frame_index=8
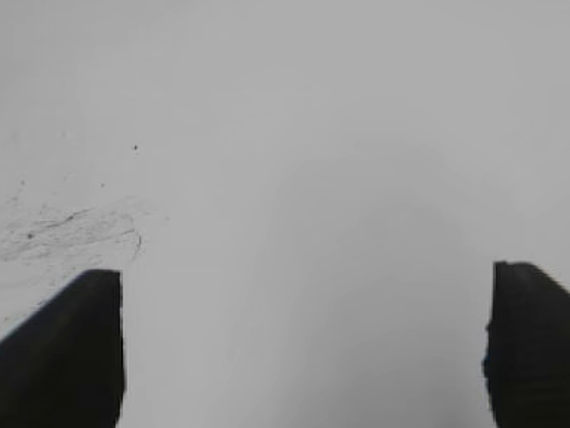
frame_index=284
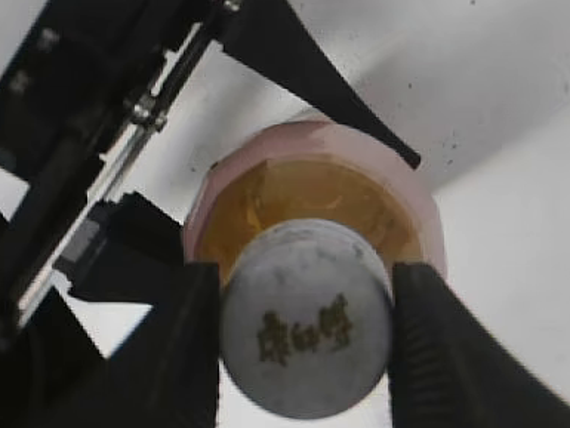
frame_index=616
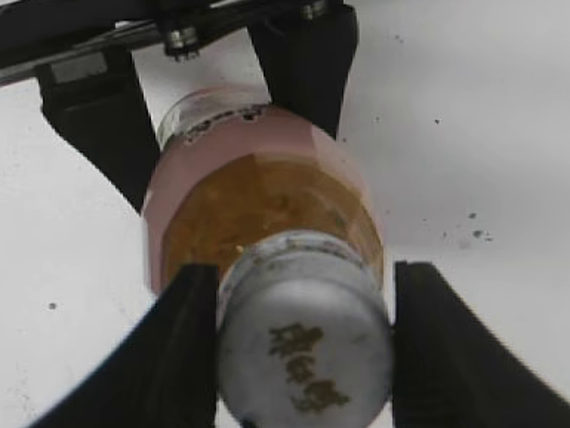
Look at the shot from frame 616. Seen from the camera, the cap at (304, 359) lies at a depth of eleven centimetres.
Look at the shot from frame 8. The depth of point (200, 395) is thirty-five centimetres.
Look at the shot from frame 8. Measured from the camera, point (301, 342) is thirty-six centimetres away.
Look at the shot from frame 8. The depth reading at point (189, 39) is forty-eight centimetres.
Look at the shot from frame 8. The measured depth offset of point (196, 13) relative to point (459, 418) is fifteen centimetres.
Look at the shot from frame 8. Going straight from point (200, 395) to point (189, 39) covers twenty-four centimetres.
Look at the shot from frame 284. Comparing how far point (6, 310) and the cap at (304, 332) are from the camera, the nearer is the cap at (304, 332).
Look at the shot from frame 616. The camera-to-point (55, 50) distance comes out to eighteen centimetres.
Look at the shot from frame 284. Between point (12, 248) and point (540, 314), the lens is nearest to point (12, 248).
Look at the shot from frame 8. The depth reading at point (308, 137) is forty-three centimetres.
